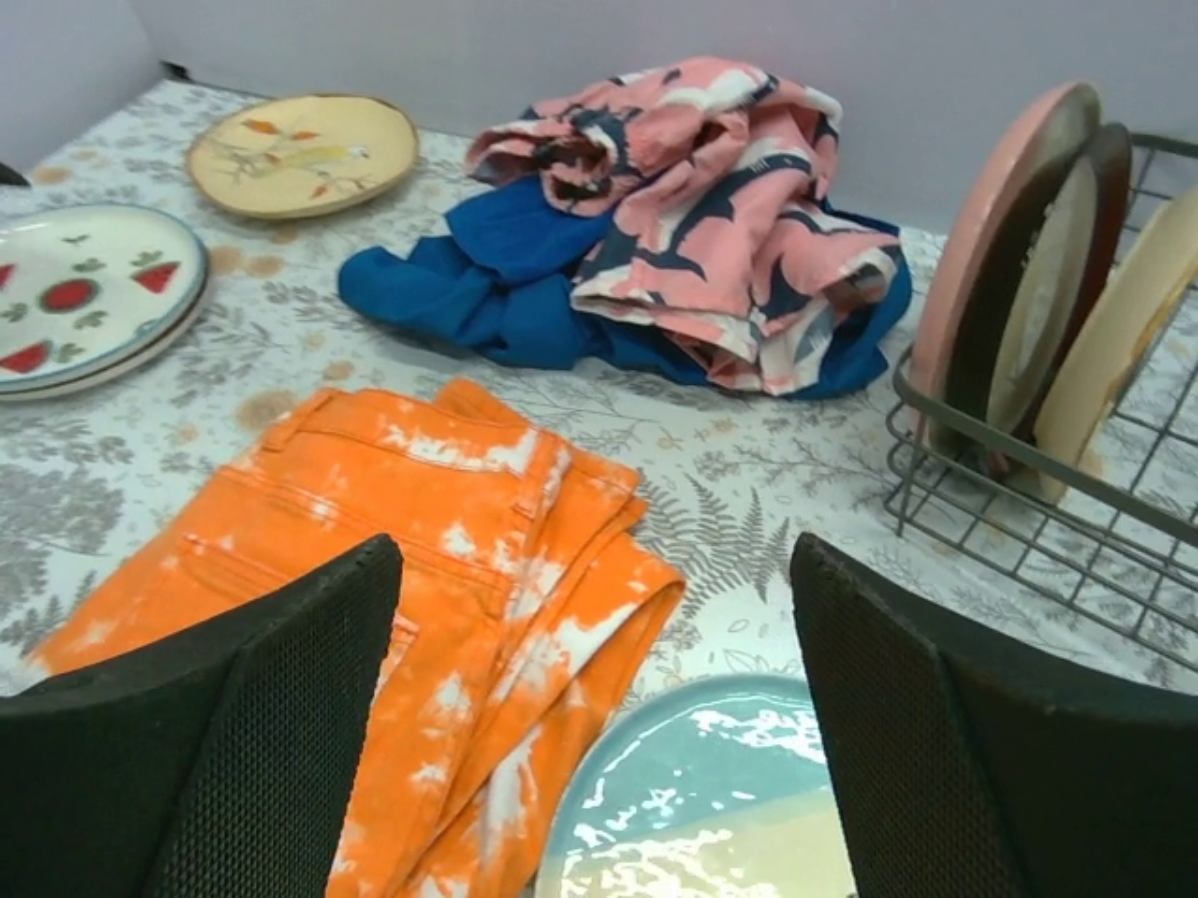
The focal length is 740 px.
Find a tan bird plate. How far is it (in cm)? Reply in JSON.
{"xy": [296, 158], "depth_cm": 66.2}
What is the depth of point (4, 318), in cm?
51.3
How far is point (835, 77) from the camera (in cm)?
58.9
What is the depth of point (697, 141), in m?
0.505
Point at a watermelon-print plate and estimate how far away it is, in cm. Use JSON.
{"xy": [98, 279], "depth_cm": 54.4}
